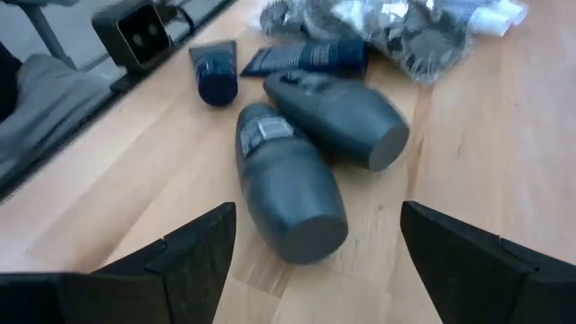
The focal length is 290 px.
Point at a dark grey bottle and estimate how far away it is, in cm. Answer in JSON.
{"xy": [291, 192], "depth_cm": 12.5}
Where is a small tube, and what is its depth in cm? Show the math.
Pixel: (212, 57)
Opposite edges: (196, 78), (236, 71)
Size in pixels = √((236 − 196)² + (78 − 71)²) = 41 px
Actual size ≈ 2.9 cm
Distance from the camera = focal length × actual size / size in pixels = 290 × 2.9 / 41 = 20.5 cm
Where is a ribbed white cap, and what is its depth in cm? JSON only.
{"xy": [489, 22], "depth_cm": 24.7}
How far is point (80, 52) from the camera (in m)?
1.89
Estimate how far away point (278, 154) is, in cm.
14.0
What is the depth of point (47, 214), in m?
0.18
